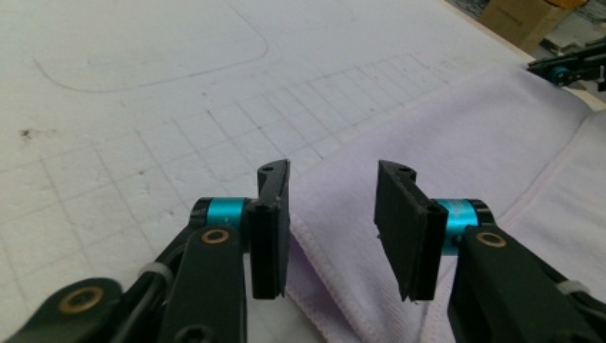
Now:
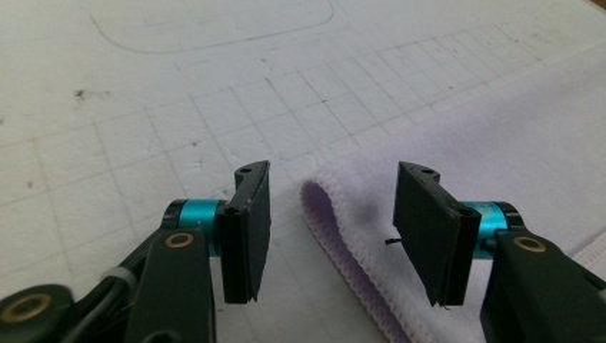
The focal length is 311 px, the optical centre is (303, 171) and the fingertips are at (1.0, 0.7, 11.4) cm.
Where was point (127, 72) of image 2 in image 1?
[73, 110]
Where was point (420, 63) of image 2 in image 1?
[346, 90]
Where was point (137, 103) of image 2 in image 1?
[84, 139]
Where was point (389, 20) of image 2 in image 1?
[318, 53]
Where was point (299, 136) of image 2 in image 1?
[238, 160]
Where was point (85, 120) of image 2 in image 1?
[32, 158]
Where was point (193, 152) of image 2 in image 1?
[140, 180]
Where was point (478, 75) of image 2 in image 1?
[395, 97]
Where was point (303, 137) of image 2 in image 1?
[241, 161]
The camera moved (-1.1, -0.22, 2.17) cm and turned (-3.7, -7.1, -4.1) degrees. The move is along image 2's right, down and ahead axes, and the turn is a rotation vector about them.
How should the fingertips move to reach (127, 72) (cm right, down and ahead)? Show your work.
Match in image 1: (73, 110)
Lens distortion: small
Corrected for the turn = (73, 110) rotated by (3.7, 7.1, 4.1) degrees = (130, 80)
Parallax in y = 80 - 72 = 8 px, too small to triangulate
Estimated depth ~ 14.1 cm
Right of the camera = (x - centre x) * depth / focal length = (127 - 303) * 14.1 / 311 = -8.0 cm
Down from the camera = (y - centre y) * depth / focal length = (72 - 171) * 14.1 / 311 = -4.5 cm
From the fingertips = (right, down, depth) - fingertips = (-8.0, -4.5, 14.1) - (1.0, 0.7, 11.4) = (-9.0, -5.2, 2.7) cm
Between the fingers? no
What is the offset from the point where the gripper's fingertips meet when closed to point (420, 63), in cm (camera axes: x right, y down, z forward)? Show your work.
Match in image 1: (346, 90)
Lens distortion: small
Corrected for the turn = (346, 90) rotated by (3.7, 7.1, 4.1) degrees = (394, 71)
Parallax in x = 394 - 420 = -26 px
Pixels from centre = 394 - 303 = 91 px
Depth = (focal length * move right - pixels from centre * move ahead) / parallax = (311 * (-1.1) - 91 * 2.17) / (-26) = (-342.1 - 197.47) / (-26) = -539.57 / (-26) = 20.8 cm
Right of the camera = (x - centre x) * depth / focal length = (420 - 303) * 20.8 / 311 = 7.8 cm
Down from the camera = (y - centre y) * depth / focal length = (63 - 171) * 20.8 / 311 = -7.2 cm
From the fingertips = (right, down, depth) - fingertips = (7.8, -7.2, 20.8) - (1.0, 0.7, 11.4) = (6.8, -7.9, 9.4) cm
Between the fingers? no
